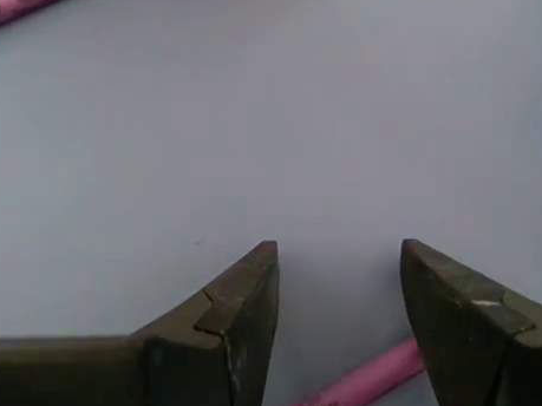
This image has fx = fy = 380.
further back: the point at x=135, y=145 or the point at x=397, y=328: The point at x=135, y=145
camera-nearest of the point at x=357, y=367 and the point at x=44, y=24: The point at x=357, y=367
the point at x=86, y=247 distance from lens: 113 mm
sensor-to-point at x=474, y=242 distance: 111 mm
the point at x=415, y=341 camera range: 100 mm
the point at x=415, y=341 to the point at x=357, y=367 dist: 17 mm
